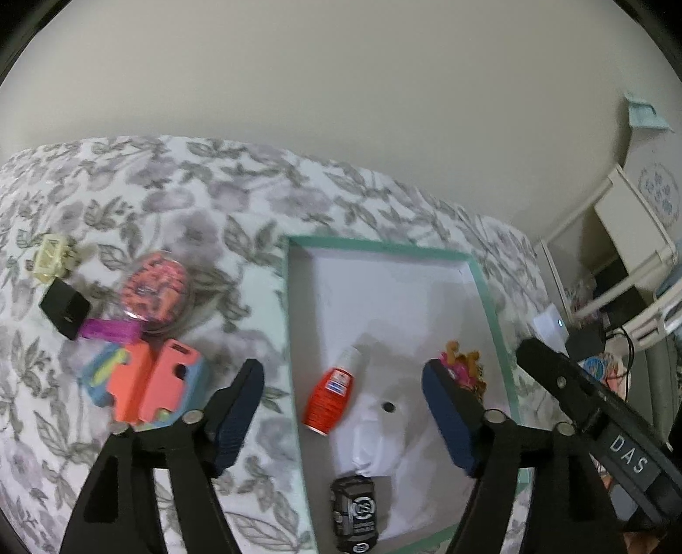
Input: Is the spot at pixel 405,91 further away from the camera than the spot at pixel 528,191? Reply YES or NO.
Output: NO
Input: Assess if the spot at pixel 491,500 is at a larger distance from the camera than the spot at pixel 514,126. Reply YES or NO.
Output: NO
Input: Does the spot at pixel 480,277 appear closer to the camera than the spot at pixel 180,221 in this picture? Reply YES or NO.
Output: NO
